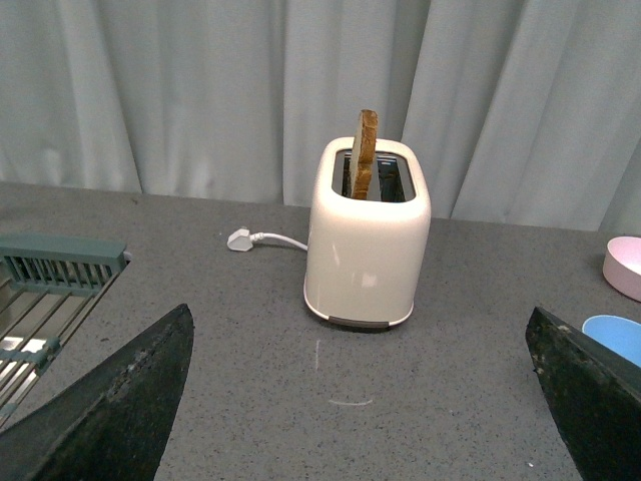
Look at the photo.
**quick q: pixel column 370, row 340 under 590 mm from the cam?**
yep

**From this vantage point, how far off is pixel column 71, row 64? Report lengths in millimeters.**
625 mm

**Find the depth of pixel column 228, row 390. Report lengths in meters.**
0.405 m

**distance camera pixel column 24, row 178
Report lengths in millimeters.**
764 mm

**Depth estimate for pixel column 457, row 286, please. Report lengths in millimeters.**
564 mm

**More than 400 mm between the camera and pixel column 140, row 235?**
yep

